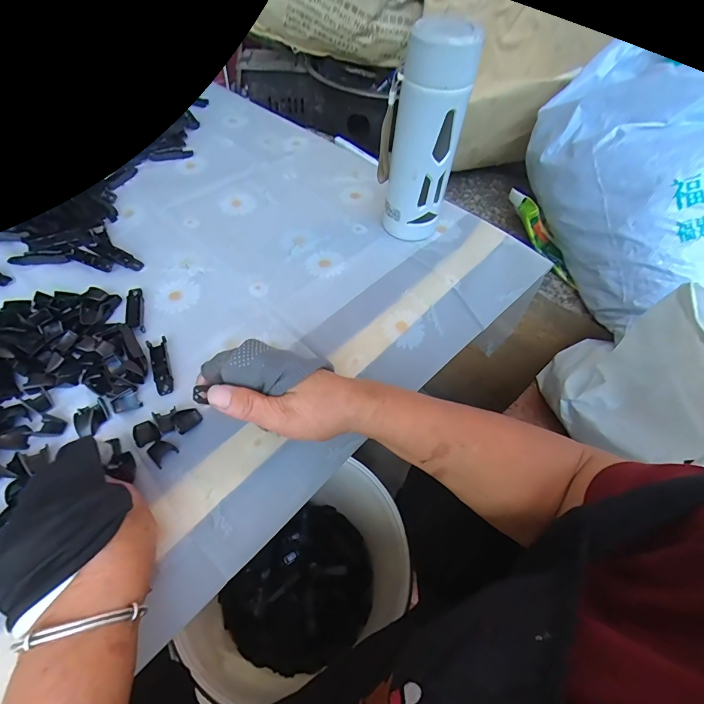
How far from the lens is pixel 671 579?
0.179m

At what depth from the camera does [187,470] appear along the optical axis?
1.017 feet

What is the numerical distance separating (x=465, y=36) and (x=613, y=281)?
0.358 meters

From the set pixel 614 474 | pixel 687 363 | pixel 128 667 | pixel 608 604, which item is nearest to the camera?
pixel 608 604

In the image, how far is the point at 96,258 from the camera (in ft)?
1.440

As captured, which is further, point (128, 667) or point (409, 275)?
point (409, 275)

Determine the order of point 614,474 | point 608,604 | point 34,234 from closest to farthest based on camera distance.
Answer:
point 608,604
point 614,474
point 34,234

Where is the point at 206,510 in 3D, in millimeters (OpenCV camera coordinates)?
(-115, 126, 295)

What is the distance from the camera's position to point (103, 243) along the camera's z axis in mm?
439

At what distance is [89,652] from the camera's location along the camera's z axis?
0.198 meters

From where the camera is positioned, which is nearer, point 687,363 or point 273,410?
point 273,410

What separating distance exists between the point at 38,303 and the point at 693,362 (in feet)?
2.117

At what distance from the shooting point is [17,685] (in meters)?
0.188

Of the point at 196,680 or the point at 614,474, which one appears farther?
the point at 196,680

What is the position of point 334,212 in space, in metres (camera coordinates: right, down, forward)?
(-0.025, -0.192, 0.519)

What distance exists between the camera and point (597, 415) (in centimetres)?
44.4

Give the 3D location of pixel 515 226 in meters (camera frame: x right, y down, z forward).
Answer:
(0.290, -0.223, 0.668)

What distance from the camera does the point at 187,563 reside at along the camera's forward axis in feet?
0.923

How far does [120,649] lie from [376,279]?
0.380 meters

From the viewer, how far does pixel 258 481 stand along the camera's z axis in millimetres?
313

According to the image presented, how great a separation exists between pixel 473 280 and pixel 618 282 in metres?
0.211

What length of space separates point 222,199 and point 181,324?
221 mm

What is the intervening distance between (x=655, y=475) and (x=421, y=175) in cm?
34.7
